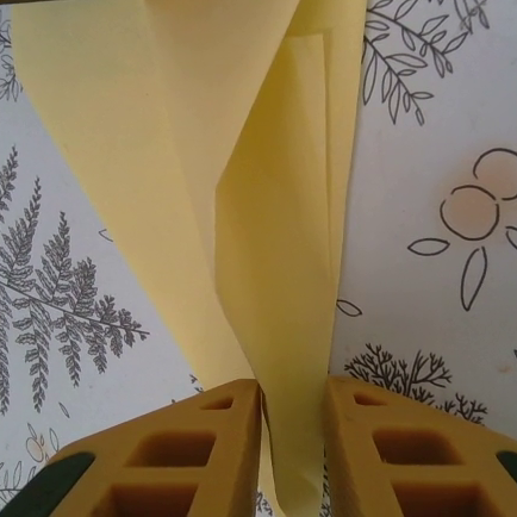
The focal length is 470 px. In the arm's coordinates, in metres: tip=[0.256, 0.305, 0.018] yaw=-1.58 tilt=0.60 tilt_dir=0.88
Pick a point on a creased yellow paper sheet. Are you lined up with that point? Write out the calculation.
Creased yellow paper sheet: pixel (92, 57)
Spot straight below the gripper: (297, 398)
Gap right in the picture ≈ -0.055 m
Gap up in the picture ≈ 0.073 m
Picture right, in the arm's axes = (cos(yaw), sin(yaw)) = (cos(-1.58), sin(-1.58)) = (-0.009, -1.000)
Picture up, in the arm's axes = (-sin(yaw), cos(yaw)) = (1.000, -0.009)
Move = gap right × picture right + gap up × picture up = -0.055 × (-0.009, -1.000) + 0.073 × (1.000, -0.009) = (0.073, 0.054) m
Target = tip + move = (0.256, 0.305) + (0.073, 0.054) = (0.329, 0.359) m
Distance to move = √(0.073² + 0.054²) = 0.091 m
Lined up (within 0.02 m)? 0.091 ≥ 0.02, so no
